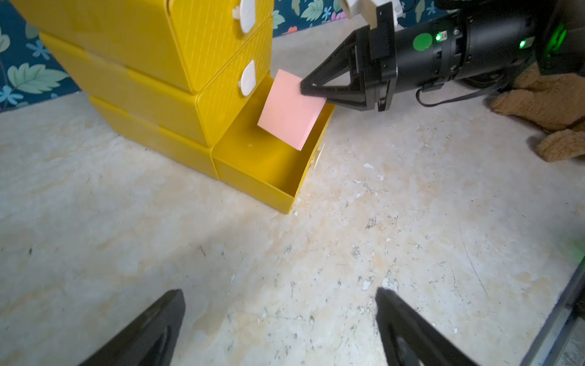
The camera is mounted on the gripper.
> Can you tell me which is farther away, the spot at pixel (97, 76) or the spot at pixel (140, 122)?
the spot at pixel (140, 122)
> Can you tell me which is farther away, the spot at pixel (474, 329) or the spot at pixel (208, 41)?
the spot at pixel (474, 329)
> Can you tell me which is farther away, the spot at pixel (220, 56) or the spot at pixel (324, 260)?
the spot at pixel (324, 260)
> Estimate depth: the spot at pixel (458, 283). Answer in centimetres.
29.1 cm
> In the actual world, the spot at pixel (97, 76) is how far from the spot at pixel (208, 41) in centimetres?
14.9 cm
